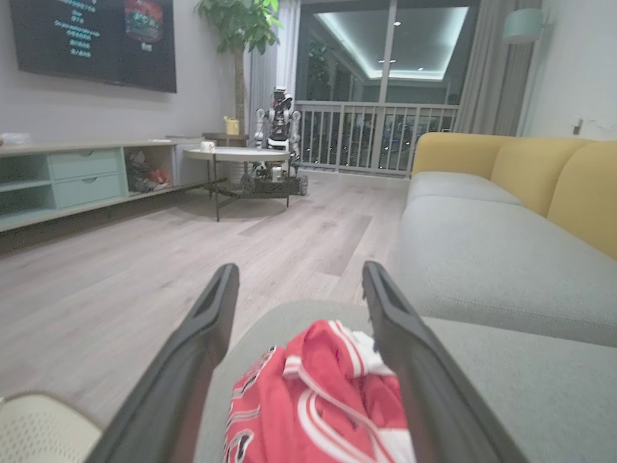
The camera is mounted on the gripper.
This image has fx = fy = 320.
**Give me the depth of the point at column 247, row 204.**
2.64 m

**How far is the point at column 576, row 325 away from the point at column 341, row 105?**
3.76 m

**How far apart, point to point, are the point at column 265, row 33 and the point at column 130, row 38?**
1.39 m

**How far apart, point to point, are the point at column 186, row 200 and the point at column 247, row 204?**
0.56 m

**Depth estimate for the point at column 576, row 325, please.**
0.59 m

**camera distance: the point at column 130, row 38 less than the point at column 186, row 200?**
yes

